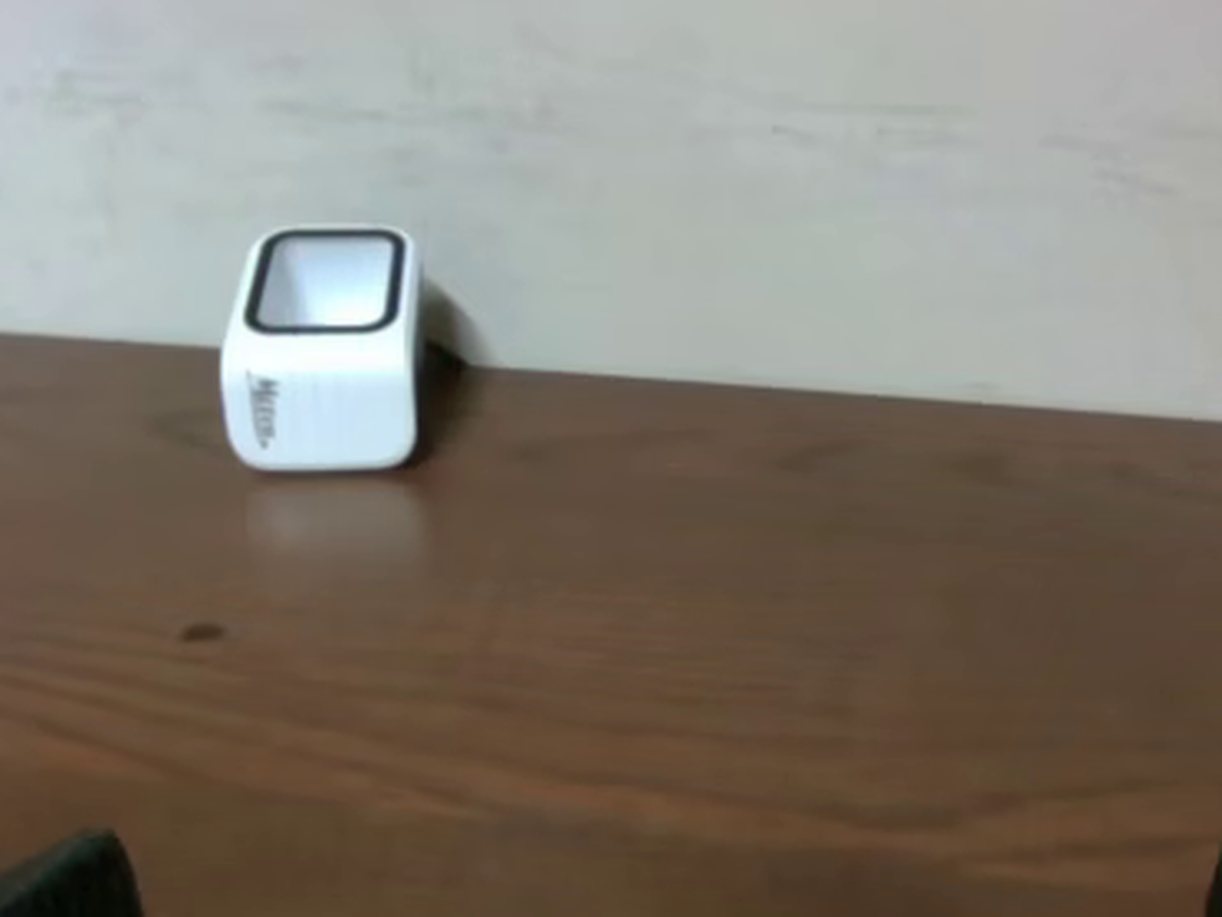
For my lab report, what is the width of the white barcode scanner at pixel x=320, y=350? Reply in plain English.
The width across the white barcode scanner at pixel x=320, y=350 works out to 87 mm.
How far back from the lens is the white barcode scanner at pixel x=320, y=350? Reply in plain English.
From the look of it, the white barcode scanner at pixel x=320, y=350 is 477 mm from the camera.
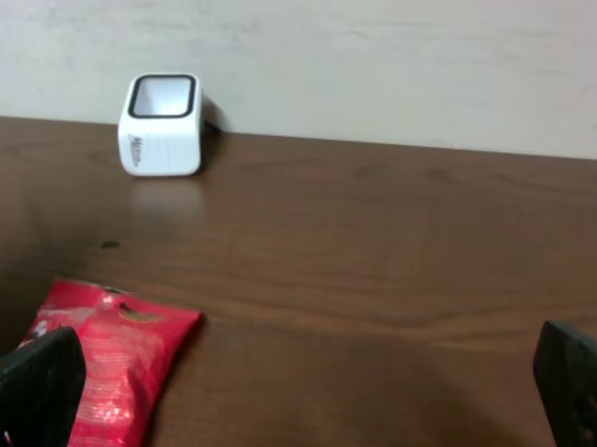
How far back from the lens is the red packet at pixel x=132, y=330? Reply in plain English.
From the look of it, the red packet at pixel x=132, y=330 is 271 mm from the camera.
